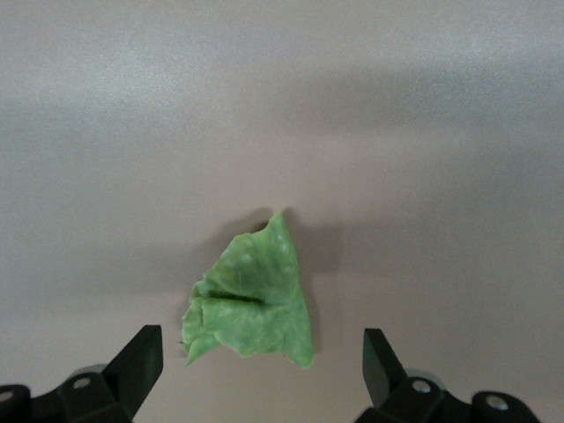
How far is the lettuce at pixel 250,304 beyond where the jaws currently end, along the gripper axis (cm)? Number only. 6
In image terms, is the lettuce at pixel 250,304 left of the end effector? Yep.
